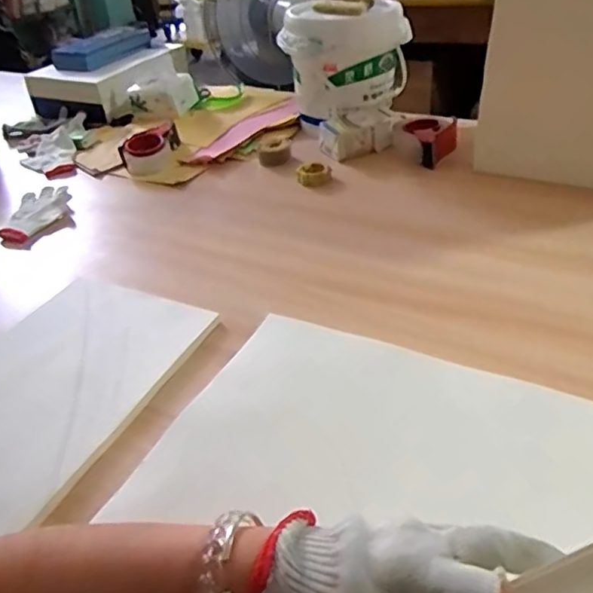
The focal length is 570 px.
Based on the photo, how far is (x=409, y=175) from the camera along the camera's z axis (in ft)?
3.643

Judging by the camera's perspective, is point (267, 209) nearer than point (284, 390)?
No

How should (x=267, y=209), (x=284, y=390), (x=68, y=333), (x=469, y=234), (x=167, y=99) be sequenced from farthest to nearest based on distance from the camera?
(x=167, y=99)
(x=267, y=209)
(x=469, y=234)
(x=68, y=333)
(x=284, y=390)

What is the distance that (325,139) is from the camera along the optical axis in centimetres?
120.2

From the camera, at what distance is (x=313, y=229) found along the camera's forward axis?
38.28 inches

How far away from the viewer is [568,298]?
30.27 inches

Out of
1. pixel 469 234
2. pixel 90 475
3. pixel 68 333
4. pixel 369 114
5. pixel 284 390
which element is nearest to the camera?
pixel 284 390

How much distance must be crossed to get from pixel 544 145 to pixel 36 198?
3.184ft

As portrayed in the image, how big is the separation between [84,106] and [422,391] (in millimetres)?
1247

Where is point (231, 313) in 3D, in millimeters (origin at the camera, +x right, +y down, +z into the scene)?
(-92, 25, 814)

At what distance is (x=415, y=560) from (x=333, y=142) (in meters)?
0.985

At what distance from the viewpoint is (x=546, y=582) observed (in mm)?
289

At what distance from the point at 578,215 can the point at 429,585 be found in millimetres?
828

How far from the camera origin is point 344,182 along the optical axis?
1099 mm

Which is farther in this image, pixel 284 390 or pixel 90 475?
pixel 90 475

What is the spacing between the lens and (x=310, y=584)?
0.307m

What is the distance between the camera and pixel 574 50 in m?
0.961

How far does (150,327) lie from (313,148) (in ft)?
2.061

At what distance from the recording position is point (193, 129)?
1.285m

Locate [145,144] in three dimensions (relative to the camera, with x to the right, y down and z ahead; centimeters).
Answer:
(-31.7, -31.9, 119.0)

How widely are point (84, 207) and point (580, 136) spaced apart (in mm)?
930

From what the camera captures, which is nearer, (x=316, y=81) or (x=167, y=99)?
(x=316, y=81)

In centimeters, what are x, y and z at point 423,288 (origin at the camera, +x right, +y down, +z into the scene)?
(18.0, -1.2, 81.7)
